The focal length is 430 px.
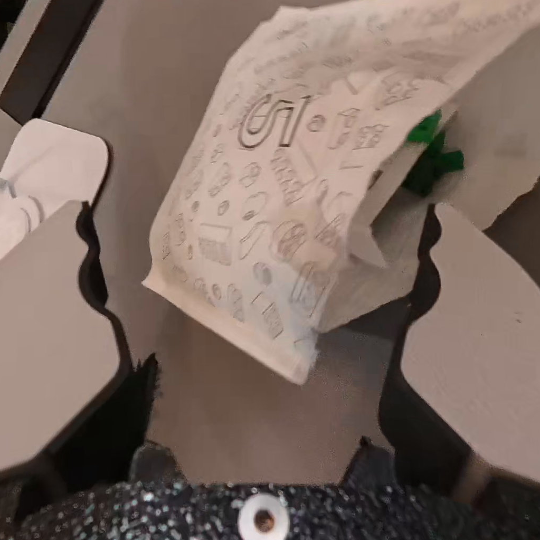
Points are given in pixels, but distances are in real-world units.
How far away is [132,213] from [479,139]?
0.23 m

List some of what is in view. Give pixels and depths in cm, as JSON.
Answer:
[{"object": "white printed paper bag", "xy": [301, 158], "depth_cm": 15.4}]

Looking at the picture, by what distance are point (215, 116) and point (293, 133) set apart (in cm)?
7.3

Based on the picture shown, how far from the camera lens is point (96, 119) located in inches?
13.74

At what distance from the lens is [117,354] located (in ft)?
0.25

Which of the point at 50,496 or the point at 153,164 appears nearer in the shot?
the point at 50,496

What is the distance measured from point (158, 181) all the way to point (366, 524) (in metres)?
0.27

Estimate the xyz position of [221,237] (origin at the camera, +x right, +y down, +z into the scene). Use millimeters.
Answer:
(-21, -16, 175)

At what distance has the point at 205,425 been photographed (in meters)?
0.24

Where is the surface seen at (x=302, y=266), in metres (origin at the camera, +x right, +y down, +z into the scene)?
(0.009, -0.003, 0.135)

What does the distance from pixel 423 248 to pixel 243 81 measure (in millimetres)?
141

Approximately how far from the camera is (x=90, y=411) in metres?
0.07

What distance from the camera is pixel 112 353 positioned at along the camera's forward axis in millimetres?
75

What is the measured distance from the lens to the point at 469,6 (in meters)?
0.16

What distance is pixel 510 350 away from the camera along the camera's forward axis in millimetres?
79

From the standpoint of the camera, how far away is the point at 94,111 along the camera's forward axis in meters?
0.35
